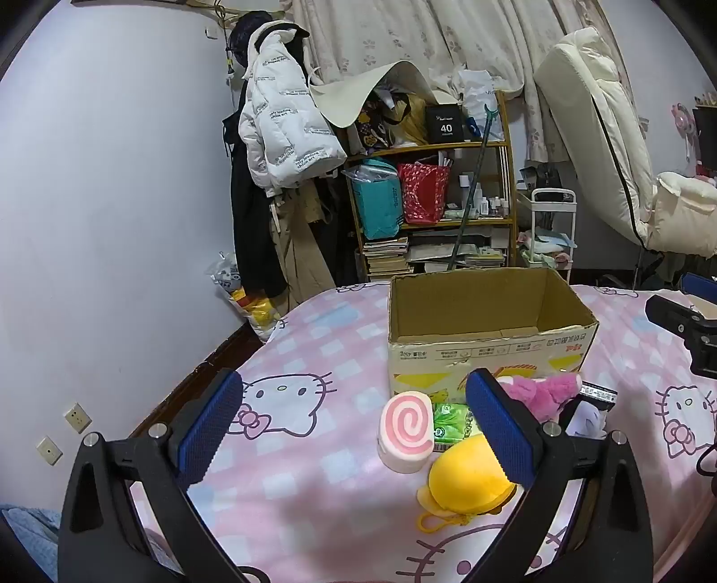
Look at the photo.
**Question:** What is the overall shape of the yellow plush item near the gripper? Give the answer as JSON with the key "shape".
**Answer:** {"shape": "rounded"}

**Question:** Who's farther from the camera here, the spot seen at 488,340 or the spot at pixel 235,291?
**Answer:** The spot at pixel 235,291.

**Question:** distance camera the swirl-roll plush seen at 407,431
**Answer:** About 23.6 cm.

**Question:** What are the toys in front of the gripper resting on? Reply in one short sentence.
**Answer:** They are resting on a pink cloth printed with cartoon cats.

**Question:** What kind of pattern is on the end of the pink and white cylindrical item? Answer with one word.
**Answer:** Swirl

**Question:** For this image, determine the depth of the spot at pixel 371,482.
**Answer:** About 23.4 cm.

